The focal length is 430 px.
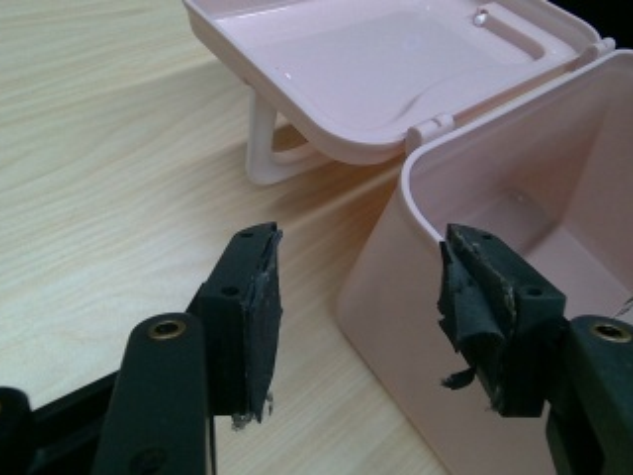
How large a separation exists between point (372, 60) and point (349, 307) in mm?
143

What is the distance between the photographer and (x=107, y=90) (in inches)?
12.46

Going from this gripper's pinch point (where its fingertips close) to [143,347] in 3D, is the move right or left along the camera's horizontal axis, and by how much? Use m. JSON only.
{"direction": "left", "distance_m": 0.039}

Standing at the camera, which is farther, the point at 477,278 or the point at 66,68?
the point at 66,68

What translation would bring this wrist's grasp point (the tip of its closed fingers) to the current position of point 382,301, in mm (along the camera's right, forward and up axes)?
(18, 87, -28)

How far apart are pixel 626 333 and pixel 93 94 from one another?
1.130ft

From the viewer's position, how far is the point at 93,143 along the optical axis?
290mm

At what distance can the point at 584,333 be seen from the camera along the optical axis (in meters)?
0.07

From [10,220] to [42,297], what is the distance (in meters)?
0.06

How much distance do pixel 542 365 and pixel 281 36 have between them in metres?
0.23

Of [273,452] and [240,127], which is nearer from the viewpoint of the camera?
[273,452]

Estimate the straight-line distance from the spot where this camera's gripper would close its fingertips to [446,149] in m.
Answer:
0.09

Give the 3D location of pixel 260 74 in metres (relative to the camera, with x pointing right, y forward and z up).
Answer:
(-0.026, 0.197, 0.075)

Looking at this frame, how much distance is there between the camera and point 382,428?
0.764ft

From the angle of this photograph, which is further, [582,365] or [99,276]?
[99,276]

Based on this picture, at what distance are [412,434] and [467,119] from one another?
0.17 meters

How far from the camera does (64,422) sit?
0.07 metres

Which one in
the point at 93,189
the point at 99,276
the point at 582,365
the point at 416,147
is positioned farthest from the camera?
the point at 93,189

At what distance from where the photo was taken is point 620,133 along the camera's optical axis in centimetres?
27.1

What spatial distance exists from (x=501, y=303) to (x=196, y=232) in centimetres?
22.1

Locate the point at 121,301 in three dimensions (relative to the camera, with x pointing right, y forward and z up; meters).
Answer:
(-0.108, 0.240, -0.036)

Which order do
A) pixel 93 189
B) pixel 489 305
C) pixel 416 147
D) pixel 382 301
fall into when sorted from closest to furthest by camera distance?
pixel 489 305 < pixel 416 147 < pixel 382 301 < pixel 93 189

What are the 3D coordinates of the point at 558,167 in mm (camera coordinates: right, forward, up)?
(177, 307, 51)

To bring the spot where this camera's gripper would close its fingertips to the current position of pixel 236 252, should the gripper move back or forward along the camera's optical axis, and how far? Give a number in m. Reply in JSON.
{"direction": "back", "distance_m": 0.019}

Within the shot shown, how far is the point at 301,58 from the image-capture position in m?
0.24

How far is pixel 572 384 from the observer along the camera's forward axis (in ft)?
0.23

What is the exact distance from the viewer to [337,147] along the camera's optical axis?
181 millimetres
